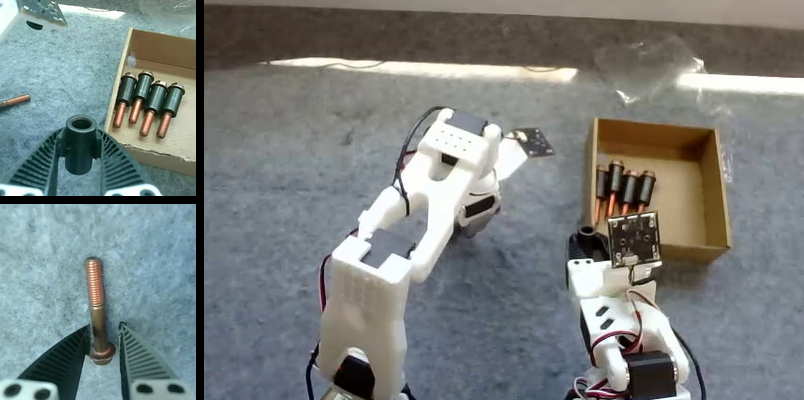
(1) What distance is the cardboard box @ <167, 45> from the camera at?
Solution: 24.7 cm.
(2) Where along the depth axis is the black sleeve @ <79, 160>, counting from the camera?
Solution: 11.8 cm.
(3) Need to know if point <193, 110> is further from the camera than point <66, 173>. (yes/no)
Solution: Yes.
(4) Okay, how far behind point <45, 157> does point <92, 115> sit?
Solution: 12.9 cm.
